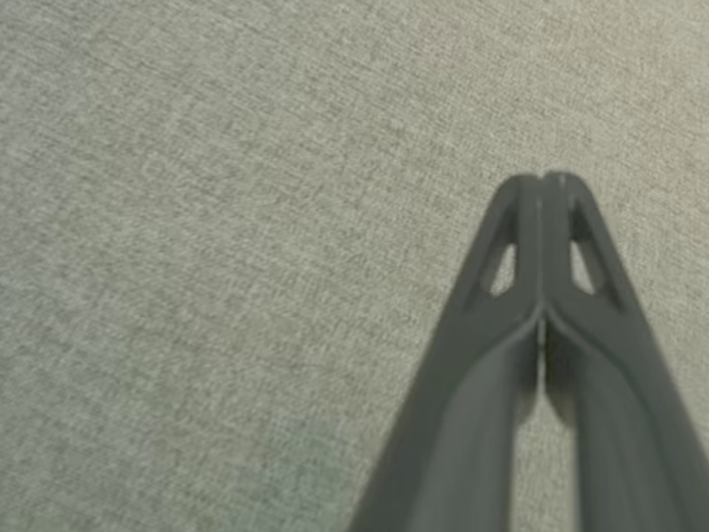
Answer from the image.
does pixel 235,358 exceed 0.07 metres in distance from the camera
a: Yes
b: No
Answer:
a
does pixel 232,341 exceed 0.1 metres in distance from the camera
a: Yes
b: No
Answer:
a
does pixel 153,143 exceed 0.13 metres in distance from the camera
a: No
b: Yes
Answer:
b
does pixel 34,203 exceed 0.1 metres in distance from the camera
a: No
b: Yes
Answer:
b
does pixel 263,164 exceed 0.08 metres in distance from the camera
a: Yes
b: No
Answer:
a
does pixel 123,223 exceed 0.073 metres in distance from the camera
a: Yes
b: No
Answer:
a
